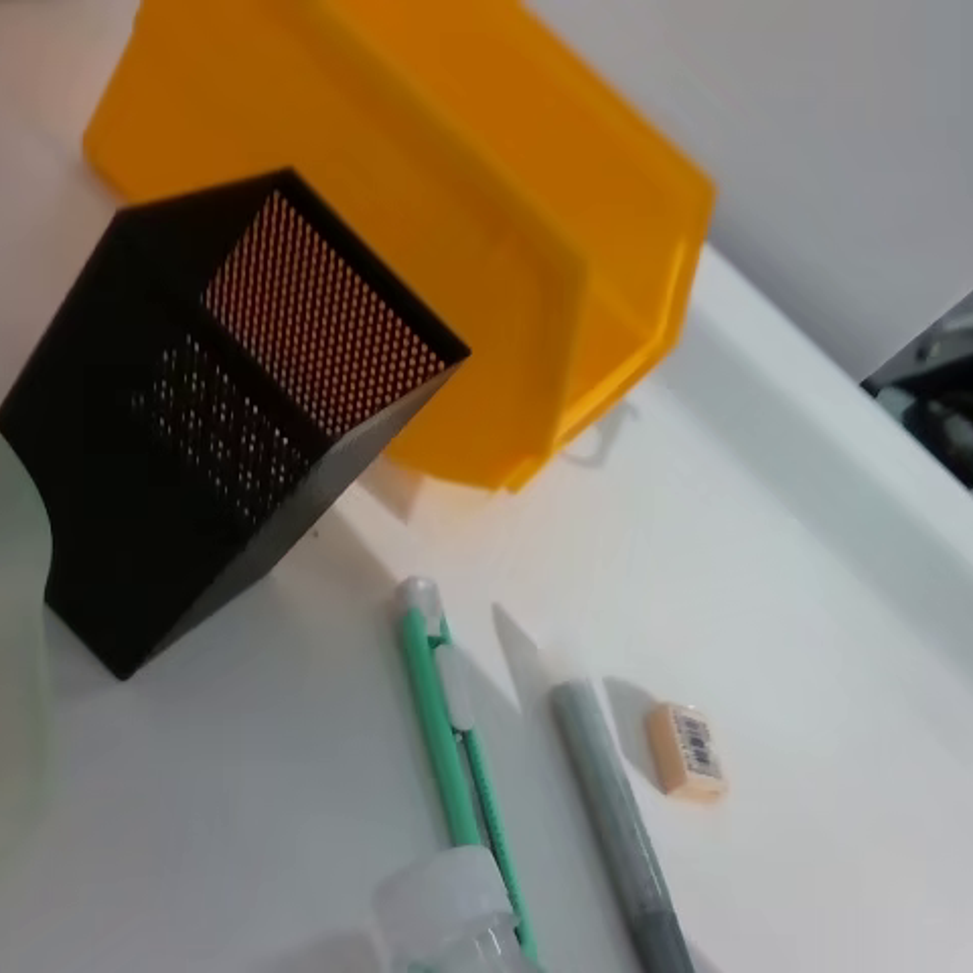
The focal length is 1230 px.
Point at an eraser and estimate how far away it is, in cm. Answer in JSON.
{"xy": [688, 765], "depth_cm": 42.8}
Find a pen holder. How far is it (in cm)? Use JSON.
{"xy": [234, 355], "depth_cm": 27.5}
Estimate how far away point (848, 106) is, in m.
0.76
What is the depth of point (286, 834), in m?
0.33
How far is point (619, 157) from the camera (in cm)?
48.9
